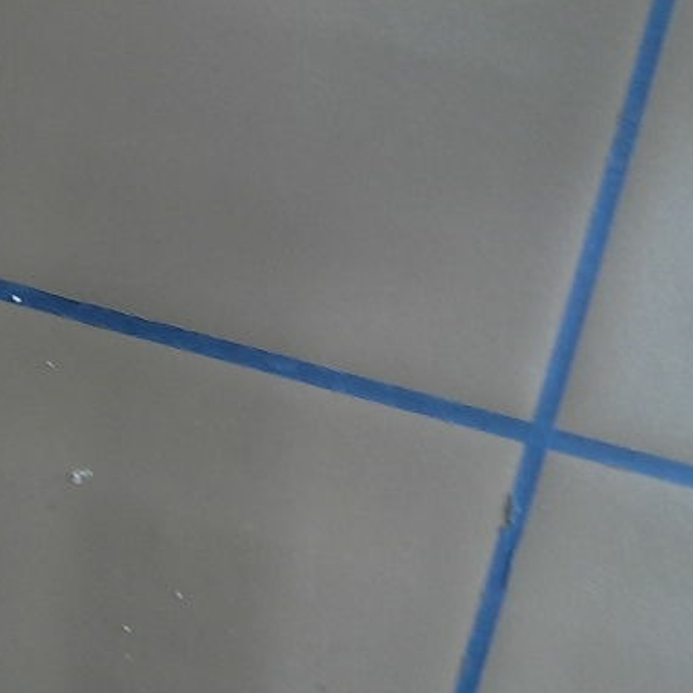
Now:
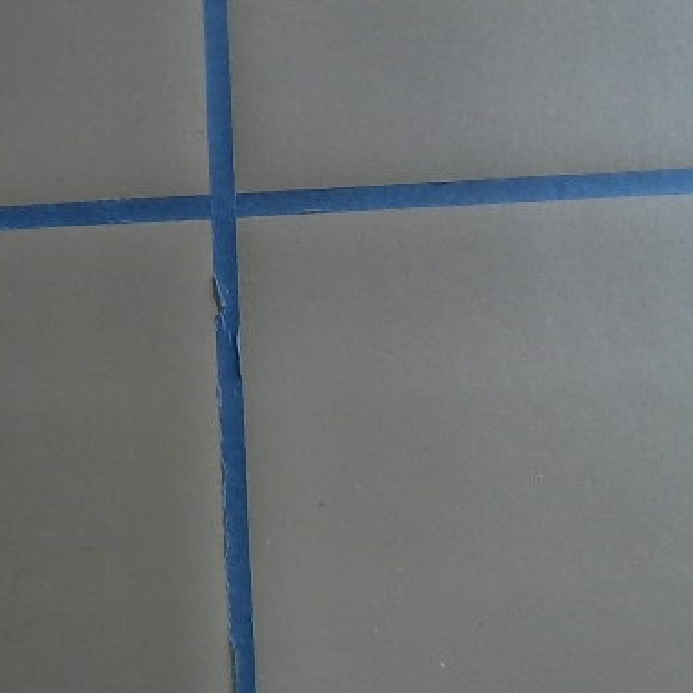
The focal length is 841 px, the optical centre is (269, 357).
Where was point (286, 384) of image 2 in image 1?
[543, 607]
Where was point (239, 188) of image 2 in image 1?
[558, 425]
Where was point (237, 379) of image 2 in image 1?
[502, 588]
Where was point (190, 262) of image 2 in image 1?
[493, 474]
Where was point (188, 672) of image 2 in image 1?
out of view
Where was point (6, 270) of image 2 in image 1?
[332, 427]
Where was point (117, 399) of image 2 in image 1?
[392, 570]
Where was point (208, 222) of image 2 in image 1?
[520, 445]
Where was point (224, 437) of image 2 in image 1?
[474, 634]
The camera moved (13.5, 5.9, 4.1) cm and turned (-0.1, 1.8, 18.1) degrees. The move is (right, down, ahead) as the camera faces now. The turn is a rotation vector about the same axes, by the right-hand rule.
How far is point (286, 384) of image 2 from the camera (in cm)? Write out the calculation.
In image 1: (543, 607)
Lens distortion: small
Corrected for the turn = (543, 607) rotated by (0.1, -1.8, -18.1) degrees = (577, 510)
Disparity in x = 577 - 286 = 291 px
Pixels from centre = 577 - 269 = 308 px
Depth = (focal length × move right - pixels from centre × move ahead) / disparity = (841 × 13.5 - 308 × 4.1) / 291 = (11353.5 - 1262.8) / 291 = 10090.7 / 291 = 34.7 cm
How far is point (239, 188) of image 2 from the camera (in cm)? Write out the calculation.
In image 1: (558, 425)
Lens distortion: small
Corrected for the turn = (558, 425) rotated by (0.1, -1.8, -18.1) degrees = (536, 335)
Disparity in x = 536 - 239 = 297 px
Pixels from centre = 536 - 269 = 267 px
Depth = (focal length × move right - pixels from centre × move ahead) / disparity = (841 × 13.5 - 267 × 4.1) / 297 = (11353.5 - 1094.7) / 297 = 10258.8 / 297 = 34.5 cm
